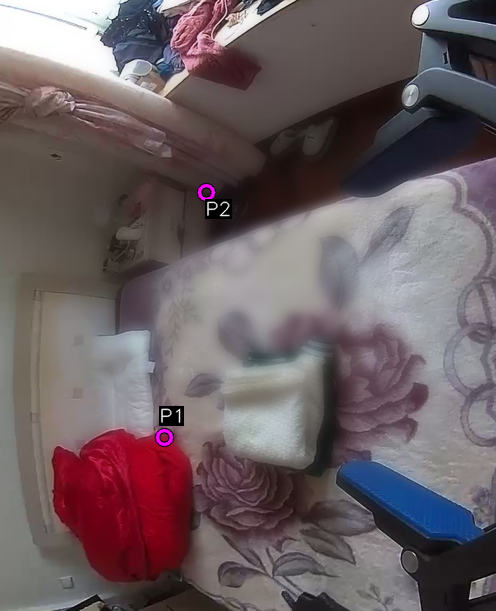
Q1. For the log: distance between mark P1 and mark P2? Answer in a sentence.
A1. The estimated distance from mark P2 to mark P1 is 5.3 ft.

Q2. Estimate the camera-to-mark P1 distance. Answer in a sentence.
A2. The distance from the camera to mark P1 is 4.7 ft.

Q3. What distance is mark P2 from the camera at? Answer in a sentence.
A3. Along the camera's viewing axis, mark P2 is 7.3 ft out.

